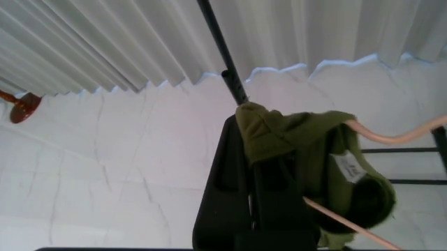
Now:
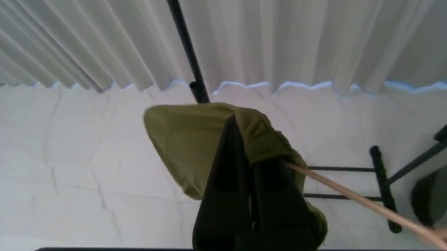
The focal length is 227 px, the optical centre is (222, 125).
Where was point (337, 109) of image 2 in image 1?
[385, 85]
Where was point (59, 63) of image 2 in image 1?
[98, 69]
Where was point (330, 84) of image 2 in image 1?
[375, 57]
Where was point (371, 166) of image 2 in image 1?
[433, 145]
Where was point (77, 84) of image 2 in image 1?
[116, 86]
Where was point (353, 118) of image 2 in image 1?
[405, 93]
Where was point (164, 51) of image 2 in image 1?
[193, 45]
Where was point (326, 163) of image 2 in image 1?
[376, 145]
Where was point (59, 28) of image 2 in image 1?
[95, 35]
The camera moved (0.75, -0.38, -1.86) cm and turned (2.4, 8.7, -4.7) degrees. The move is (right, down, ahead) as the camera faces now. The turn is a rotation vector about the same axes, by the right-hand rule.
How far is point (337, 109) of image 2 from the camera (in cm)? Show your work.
Same point in image 1: (385, 85)
Lens distortion: small
With the camera's turn undone = (385, 85) rotated by (-2.4, -8.7, 4.7) degrees = (339, 109)
Shift in x = 339 − 337 = 2 px, too small to triangulate
Depth ≈ 134.8 cm
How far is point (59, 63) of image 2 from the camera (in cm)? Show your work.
Same point in image 1: (98, 69)
Lens distortion: small
With the camera's turn undone = (98, 69) rotated by (-2.4, -8.7, 4.7) degrees = (56, 62)
Shift in x = 56 − 59 = -3 px, too small to triangulate
Depth ≈ 157.0 cm
